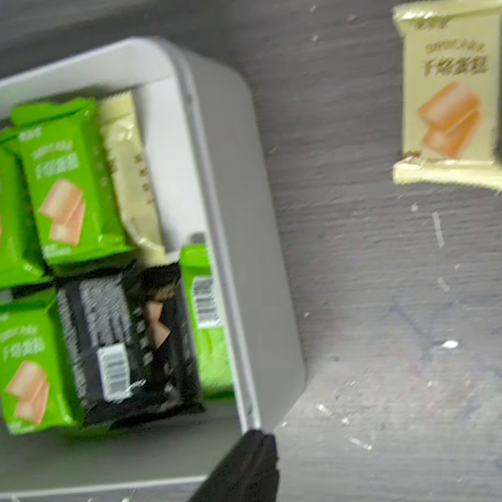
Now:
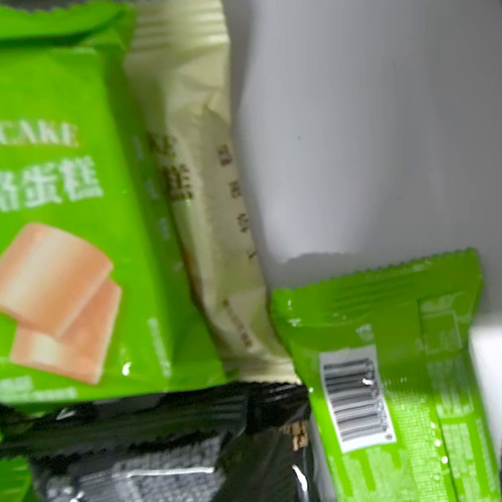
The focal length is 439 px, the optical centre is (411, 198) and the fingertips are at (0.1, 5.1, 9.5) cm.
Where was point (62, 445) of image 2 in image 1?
[65, 273]
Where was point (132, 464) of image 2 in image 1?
[88, 283]
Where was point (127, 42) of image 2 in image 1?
[94, 114]
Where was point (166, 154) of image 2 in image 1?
[107, 155]
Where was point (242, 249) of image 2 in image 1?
[140, 195]
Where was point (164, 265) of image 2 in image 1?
[101, 195]
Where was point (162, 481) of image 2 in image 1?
[98, 291]
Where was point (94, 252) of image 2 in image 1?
[77, 189]
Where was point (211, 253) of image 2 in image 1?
[126, 194]
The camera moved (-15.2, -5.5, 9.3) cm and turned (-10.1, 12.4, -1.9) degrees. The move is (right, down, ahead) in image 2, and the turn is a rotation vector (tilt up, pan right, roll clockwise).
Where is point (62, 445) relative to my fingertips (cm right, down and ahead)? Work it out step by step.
In image 1: (65, 273)
Lens distortion: small
Without the rotation = (65, 273) rotated by (10.1, -12.4, 1.9) degrees = (-119, 187)
Parallax in y = 187 - 445 = -258 px
Pixels from centre = 187 - 198 = -11 px
Depth = (focal length * move down - pixels from centre * move ahead) / parallax = (439 * (-5.5) - (-11) * 9.3) / (-258) = (-2414.5 - (-102.3)) / (-258) = -2312.2 / (-258) = 9.0 cm
Right of the camera ~ -7.1 cm
Down from the camera ~ 4.7 cm
From the fingertips = (right, down, depth) - fingertips = (-7.1, 4.7, 9.0) - (0.1, 5.1, 9.5) = (-7.2, -0.4, -0.5) cm
Between the fingers? no
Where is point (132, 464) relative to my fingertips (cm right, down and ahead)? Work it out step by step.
In image 1: (88, 283)
Lens distortion: small
Without the rotation = (88, 283) rotated by (10.1, -12.4, 1.9) degrees = (-83, 200)
Parallax in y = 200 - 464 = -264 px
Pixels from centre = 200 - 198 = 2 px
Depth = (focal length * move down - pixels from centre * move ahead) / parallax = (439 * (-5.5) - 2 * 9.3) / (-264) = (-2414.5 - 18.6) / (-264) = -2433.1 / (-264) = 9.2 cm
Right of the camera ~ -5.8 cm
Down from the camera ~ 5.2 cm
From the fingertips = (right, down, depth) - fingertips = (-5.8, 5.2, 9.2) - (0.1, 5.1, 9.5) = (-5.9, 0.1, -0.3) cm
Between the fingers? no
